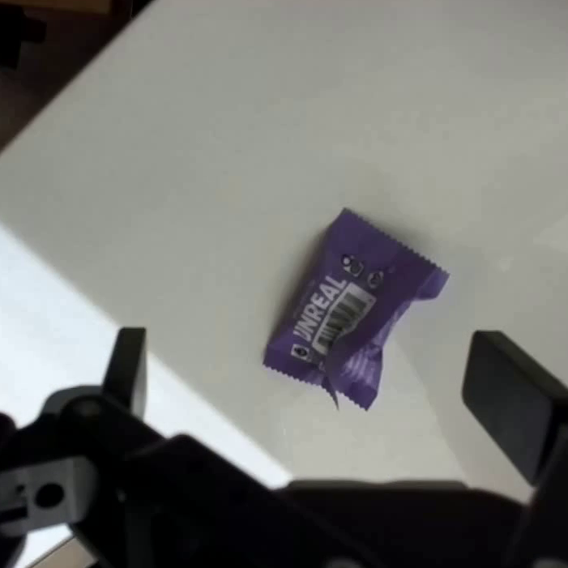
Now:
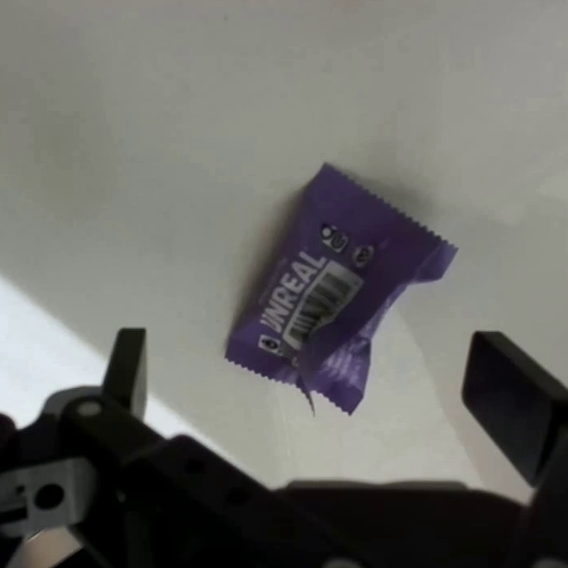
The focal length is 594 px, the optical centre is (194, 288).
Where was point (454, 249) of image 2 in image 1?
[446, 274]
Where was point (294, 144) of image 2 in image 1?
[320, 193]
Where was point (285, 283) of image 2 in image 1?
[314, 300]
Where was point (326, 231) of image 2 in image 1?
[346, 260]
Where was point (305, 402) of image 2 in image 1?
[330, 400]
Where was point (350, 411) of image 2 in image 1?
[366, 407]
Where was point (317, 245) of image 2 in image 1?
[339, 271]
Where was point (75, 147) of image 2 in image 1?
[150, 194]
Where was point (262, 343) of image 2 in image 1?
[294, 351]
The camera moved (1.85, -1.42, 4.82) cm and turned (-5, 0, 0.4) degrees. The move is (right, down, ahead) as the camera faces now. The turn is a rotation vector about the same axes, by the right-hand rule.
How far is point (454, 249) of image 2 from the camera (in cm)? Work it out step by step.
Same point in image 1: (446, 274)
Lens distortion: small
Corrected for the turn = (446, 274) rotated by (5, 0, -0.4) degrees = (447, 220)
Parallax in y = 220 - 249 = -29 px
Pixels from centre = 220 - 288 = -68 px
Depth = (focal length * move down - pixels from centre * move ahead) / parallax = (594 * (-1.42) - (-68) * 4.82) / (-29) = (-843.48 - (-327.76)) / (-29) = -515.72 / (-29) = 17.8 cm
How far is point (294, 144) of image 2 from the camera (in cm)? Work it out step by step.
Same point in image 1: (320, 193)
Lens distortion: small
Corrected for the turn = (320, 193) rotated by (5, 0, -0.4) degrees = (321, 138)
Parallax in x = 321 - 294 = 27 px
Pixels from centre = 321 - 194 = 127 px
Depth = (focal length * move right - pixels from centre * move ahead) / parallax = (594 * 1.85 - 127 * 4.82) / 27 = (1098.9 - 612.14) / 27 = 486.76 / 27 = 18.0 cm
